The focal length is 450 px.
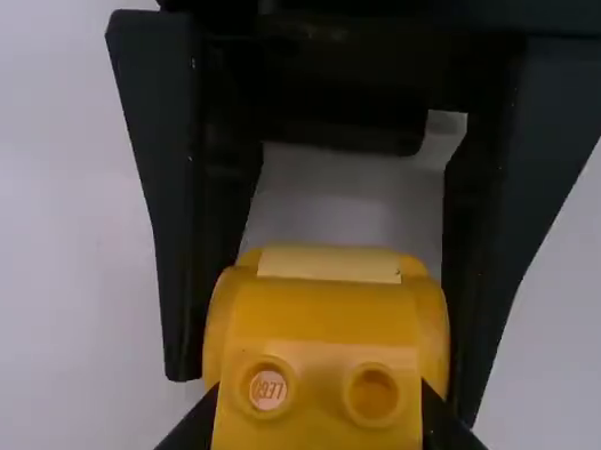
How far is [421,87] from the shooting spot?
11.4 cm

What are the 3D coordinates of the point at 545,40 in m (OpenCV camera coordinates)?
(0.045, -0.034, 0.081)

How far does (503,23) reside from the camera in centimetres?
8.3

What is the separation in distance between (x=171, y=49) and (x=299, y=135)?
0.06 metres

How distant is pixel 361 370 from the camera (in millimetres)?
71

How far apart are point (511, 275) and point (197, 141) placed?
69mm

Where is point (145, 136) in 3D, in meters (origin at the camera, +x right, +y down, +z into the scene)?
(-0.032, -0.018, 0.095)

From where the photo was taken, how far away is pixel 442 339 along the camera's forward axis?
0.282 ft

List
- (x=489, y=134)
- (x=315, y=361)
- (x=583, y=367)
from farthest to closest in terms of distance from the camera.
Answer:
1. (x=583, y=367)
2. (x=489, y=134)
3. (x=315, y=361)

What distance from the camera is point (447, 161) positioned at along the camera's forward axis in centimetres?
15.3

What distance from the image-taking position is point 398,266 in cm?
9.3

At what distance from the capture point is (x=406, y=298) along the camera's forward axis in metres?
0.08

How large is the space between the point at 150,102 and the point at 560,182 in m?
0.08

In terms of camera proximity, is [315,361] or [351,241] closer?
[315,361]

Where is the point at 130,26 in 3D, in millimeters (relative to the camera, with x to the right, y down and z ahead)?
(-35, -40, 93)

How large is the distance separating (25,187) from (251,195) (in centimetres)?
8.2

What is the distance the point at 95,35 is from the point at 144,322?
12.5 centimetres

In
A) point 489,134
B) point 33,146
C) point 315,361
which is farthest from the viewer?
point 33,146

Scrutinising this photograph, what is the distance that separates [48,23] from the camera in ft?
0.63

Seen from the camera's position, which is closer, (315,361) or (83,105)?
(315,361)

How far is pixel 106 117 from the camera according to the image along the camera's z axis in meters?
0.17

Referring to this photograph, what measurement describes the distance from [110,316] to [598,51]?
13.9 centimetres

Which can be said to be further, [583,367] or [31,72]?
[31,72]
